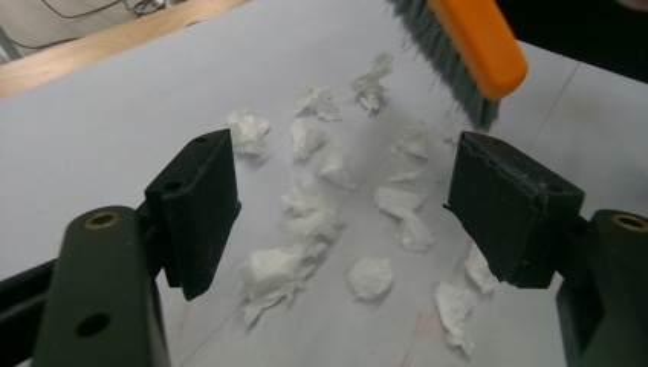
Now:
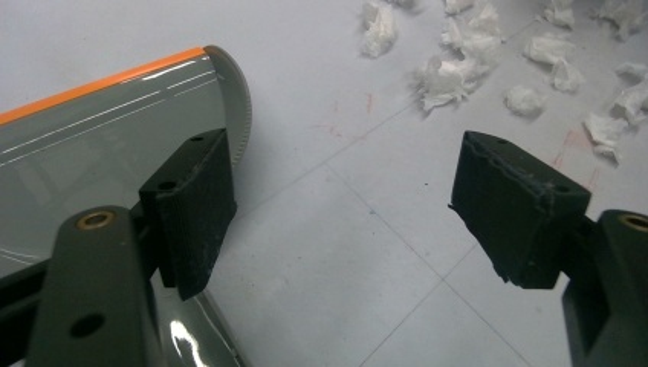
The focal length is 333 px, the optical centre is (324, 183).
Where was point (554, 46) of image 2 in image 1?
[400, 198]
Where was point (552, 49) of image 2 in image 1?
[400, 201]
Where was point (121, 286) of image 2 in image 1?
on the gripper
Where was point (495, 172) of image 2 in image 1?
on the gripper
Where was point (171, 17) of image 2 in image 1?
out of view
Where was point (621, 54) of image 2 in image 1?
hidden
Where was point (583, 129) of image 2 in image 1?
[434, 307]
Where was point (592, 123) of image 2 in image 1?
[441, 299]
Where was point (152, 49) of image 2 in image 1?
out of view
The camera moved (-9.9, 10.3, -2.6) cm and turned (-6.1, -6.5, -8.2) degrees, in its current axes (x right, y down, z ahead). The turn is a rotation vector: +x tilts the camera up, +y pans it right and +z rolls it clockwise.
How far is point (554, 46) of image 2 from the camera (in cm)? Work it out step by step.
In image 1: (400, 198)
Lens distortion: small
With the camera's turn undone = (400, 198) rotated by (6.1, 6.5, 8.2) degrees = (440, 176)
Disparity in y = 176 - 46 = 130 px
Pixels from centre = 176 - 183 = -7 px
Depth = (focal length * move down - pixels from centre * move ahead) / disparity = (333 * 10.3 - (-7) * (-2.6)) / 130 = (3429.9 - 18.2) / 130 = 3411.7 / 130 = 26.2 cm
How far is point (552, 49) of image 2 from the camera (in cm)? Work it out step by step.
In image 1: (400, 201)
Lens distortion: small
With the camera's turn undone = (400, 201) rotated by (6.1, 6.5, 8.2) degrees = (440, 179)
Disparity in y = 179 - 49 = 130 px
Pixels from centre = 179 - 183 = -4 px
Depth = (focal length * move down - pixels from centre * move ahead) / disparity = (333 * 10.3 - (-4) * (-2.6)) / 130 = (3429.9 - 10.4) / 130 = 3419.5 / 130 = 26.3 cm
